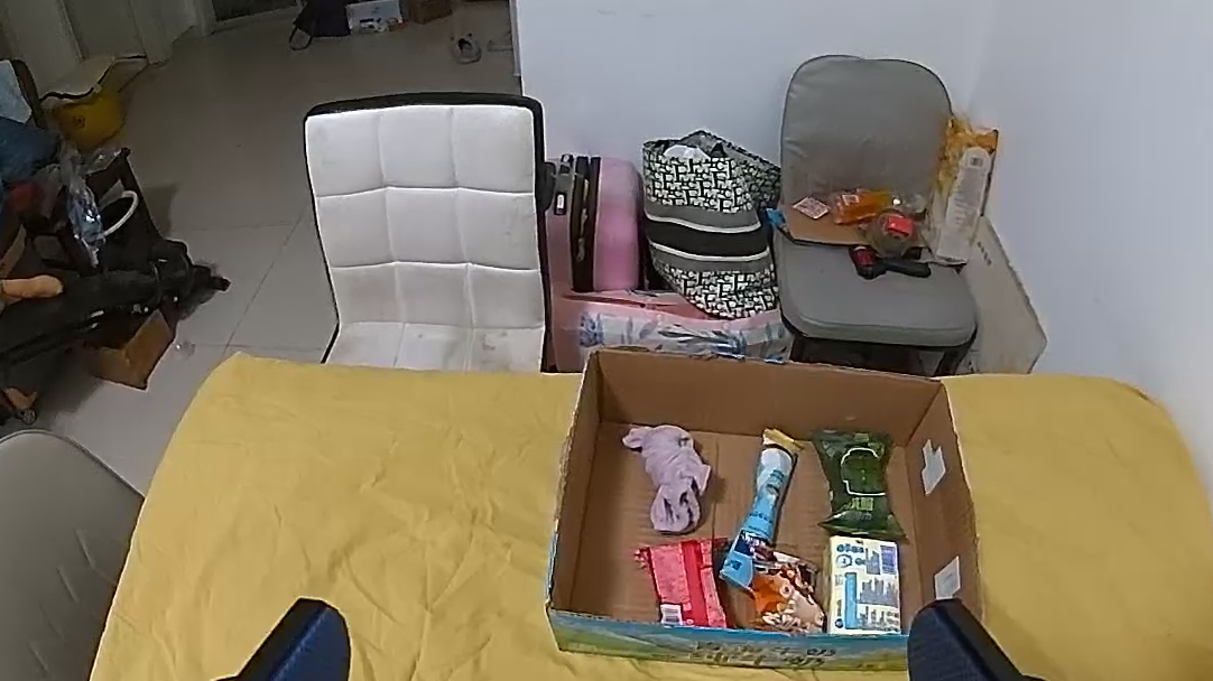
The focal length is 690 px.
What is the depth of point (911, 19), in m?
1.198
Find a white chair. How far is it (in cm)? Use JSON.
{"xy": [428, 225], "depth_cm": 108.6}
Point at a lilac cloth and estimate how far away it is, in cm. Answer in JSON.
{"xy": [674, 468], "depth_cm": 62.0}
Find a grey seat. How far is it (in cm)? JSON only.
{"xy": [863, 299], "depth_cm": 130.0}
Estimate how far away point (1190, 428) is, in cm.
66.4
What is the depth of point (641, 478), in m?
0.665
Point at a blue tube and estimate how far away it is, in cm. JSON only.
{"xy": [767, 501], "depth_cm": 62.9}
